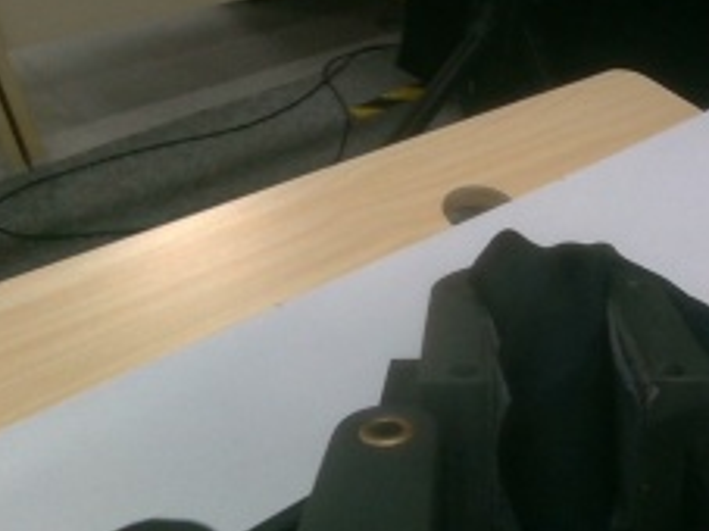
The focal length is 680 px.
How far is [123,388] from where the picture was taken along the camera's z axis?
0.296 meters

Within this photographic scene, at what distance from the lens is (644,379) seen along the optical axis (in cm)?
7.3

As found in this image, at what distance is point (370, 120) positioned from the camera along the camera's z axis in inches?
64.39

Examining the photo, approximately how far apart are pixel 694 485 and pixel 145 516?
0.768ft

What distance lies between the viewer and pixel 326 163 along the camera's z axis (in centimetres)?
151.1

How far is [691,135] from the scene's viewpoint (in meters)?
0.455

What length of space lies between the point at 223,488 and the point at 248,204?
194mm

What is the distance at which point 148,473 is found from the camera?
0.270 meters

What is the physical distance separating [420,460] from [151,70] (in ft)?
5.905

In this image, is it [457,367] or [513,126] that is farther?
[513,126]

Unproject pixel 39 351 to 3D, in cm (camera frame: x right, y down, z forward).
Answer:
(-14.2, 4.0, 33.8)

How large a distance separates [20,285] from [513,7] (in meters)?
1.231

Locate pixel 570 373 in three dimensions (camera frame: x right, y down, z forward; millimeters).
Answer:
(29, 15, 88)

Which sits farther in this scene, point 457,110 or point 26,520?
point 457,110

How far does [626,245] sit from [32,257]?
3.768ft

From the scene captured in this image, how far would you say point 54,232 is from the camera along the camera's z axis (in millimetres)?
1322

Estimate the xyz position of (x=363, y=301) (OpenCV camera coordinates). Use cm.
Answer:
(0.6, 1.8, 33.3)

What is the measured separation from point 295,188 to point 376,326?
13.7 centimetres

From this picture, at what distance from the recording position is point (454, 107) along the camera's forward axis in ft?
5.203

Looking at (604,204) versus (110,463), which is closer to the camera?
(110,463)

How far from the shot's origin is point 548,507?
0.084m

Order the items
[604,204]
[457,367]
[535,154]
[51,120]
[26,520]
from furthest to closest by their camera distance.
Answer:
1. [51,120]
2. [535,154]
3. [604,204]
4. [26,520]
5. [457,367]

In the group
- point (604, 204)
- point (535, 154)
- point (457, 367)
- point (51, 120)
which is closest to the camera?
point (457, 367)
